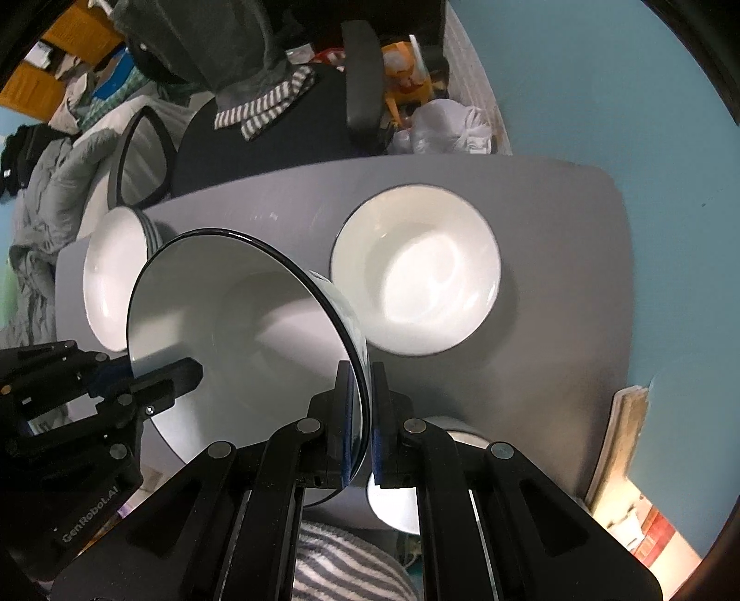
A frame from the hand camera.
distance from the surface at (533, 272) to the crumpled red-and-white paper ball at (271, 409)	crumpled red-and-white paper ball not found
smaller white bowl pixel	(393, 499)
